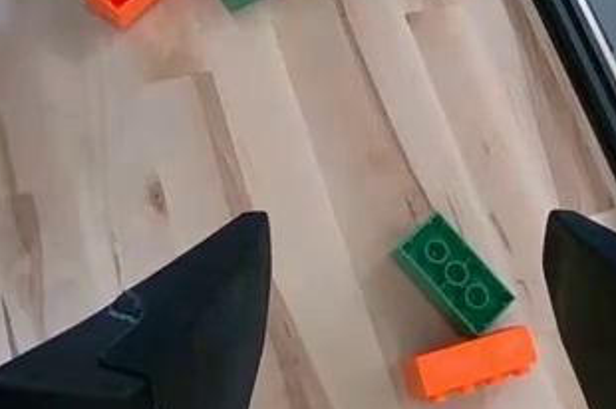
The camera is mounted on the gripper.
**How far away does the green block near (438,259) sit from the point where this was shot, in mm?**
356 millimeters

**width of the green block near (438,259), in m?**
0.035 meters

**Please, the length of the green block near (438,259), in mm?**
63 millimeters

